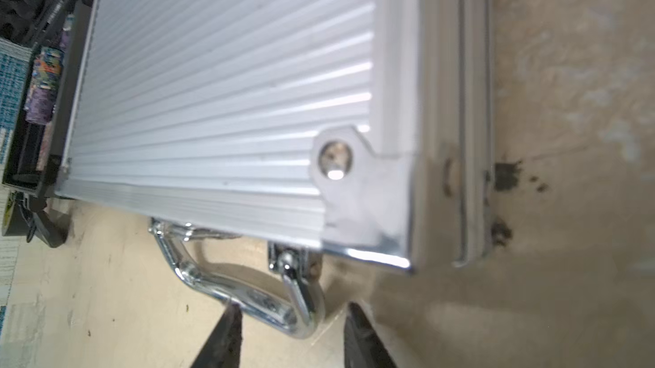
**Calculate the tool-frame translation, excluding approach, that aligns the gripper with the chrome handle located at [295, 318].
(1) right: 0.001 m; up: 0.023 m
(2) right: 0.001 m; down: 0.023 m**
(2)

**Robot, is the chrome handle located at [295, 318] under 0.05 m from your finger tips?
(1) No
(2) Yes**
(2)

